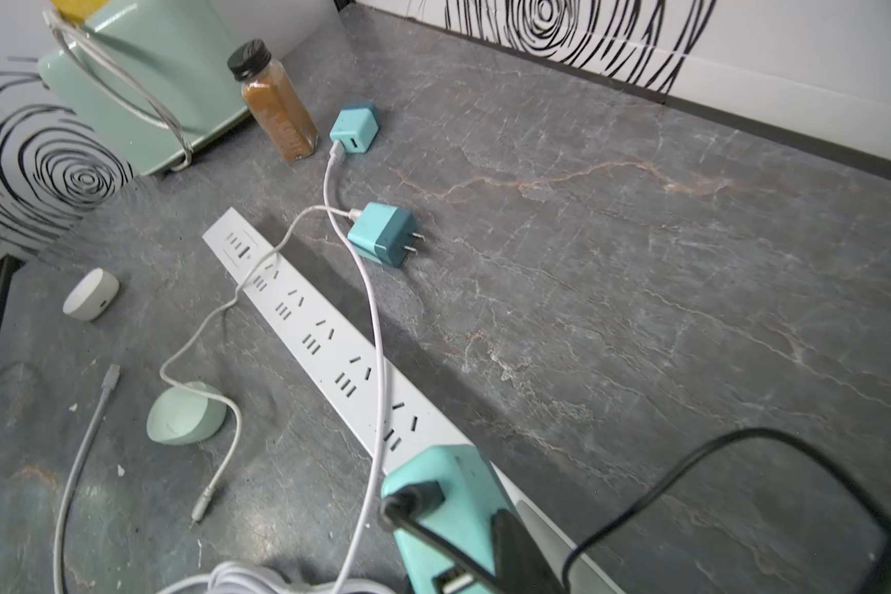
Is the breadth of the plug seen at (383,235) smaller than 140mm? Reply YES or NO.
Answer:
YES
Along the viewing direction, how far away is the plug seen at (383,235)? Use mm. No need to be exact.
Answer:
276mm
